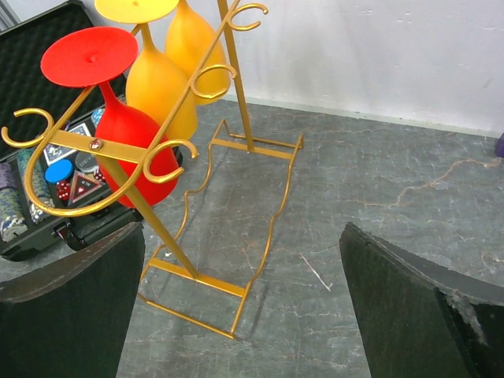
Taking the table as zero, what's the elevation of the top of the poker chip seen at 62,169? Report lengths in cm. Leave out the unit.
6.2
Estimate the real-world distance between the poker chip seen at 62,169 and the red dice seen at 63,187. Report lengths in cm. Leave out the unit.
4.2
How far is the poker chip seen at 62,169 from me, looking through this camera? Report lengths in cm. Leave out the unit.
60.0
